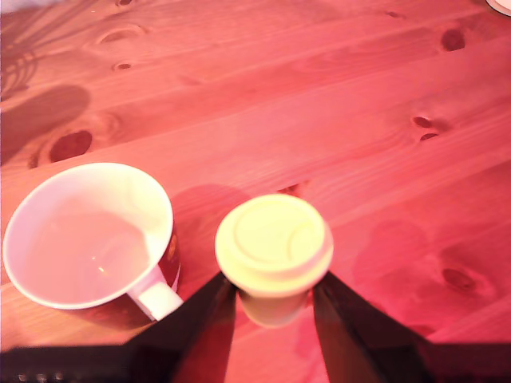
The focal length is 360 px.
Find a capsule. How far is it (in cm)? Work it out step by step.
Position in the image: (275, 244)
Edge pixels: (232, 282), (328, 228)
Size in pixels = √((328 − 232)² + (282 − 228)²) = 110 px
True size ≈ 3.0 cm
Depth = focal length × true size ÷ size in pixels = 360 × 3.0 ÷ 110 = 9.8 cm
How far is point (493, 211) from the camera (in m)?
0.28
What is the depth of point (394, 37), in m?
0.40
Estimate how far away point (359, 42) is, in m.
0.39
